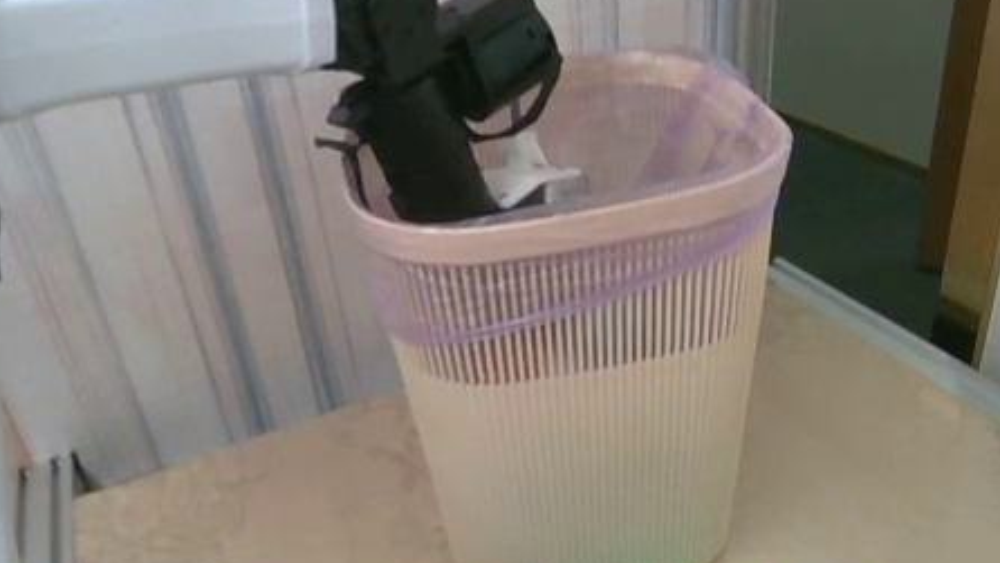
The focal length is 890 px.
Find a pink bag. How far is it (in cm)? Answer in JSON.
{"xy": [575, 229], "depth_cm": 43.2}
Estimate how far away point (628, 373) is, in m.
0.493
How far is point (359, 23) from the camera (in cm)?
44.8
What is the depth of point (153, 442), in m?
0.864
